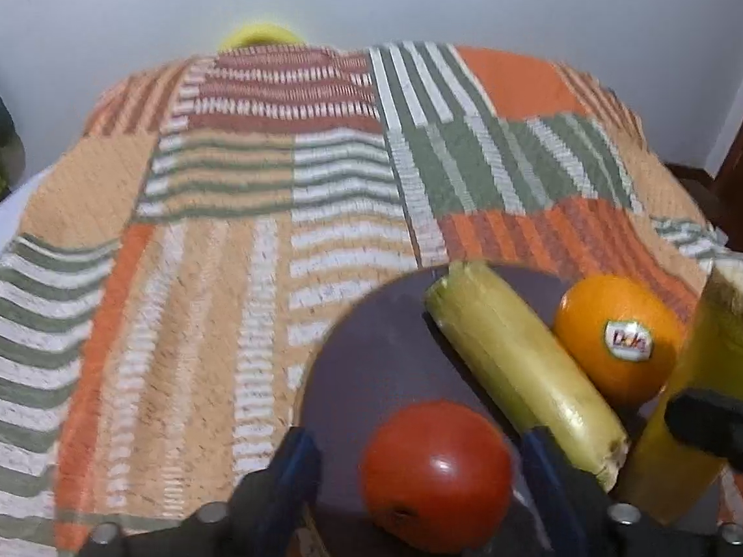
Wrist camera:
[request] Give your best guess for how wide the corn cob at pixel 508,348 is. Answer in a sentence.
[reply] It's about 3.5 centimeters across.
[request] Which one is deeper in the image, the striped blanket at pixel 125,366 or the tomato at pixel 436,465? Answer in a sentence.
[reply] That would be the striped blanket.
[request] distance the corn cob at pixel 508,348 and the striped blanket at pixel 125,366
Answer in a sentence.
[reply] My estimate is 17.4 centimeters.
[request] Distance of the orange at pixel 623,336 from the lens? Answer in a sentence.
[reply] The depth is 13.9 centimeters.
[request] How far are the tomato at pixel 436,465 and the orange at pixel 623,336 from each other? Tell me briefly.
[reply] Roughly 8.8 centimeters in a straight line.
